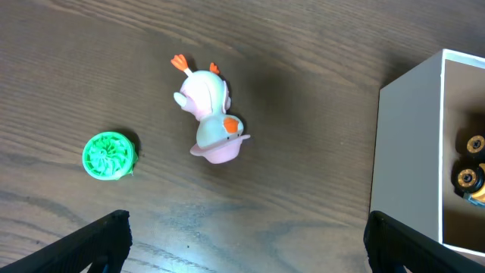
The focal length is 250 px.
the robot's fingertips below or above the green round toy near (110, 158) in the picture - below
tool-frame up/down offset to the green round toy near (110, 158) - 2.4 inches down
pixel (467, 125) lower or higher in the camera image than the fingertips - higher
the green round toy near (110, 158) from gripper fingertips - 8.4 inches
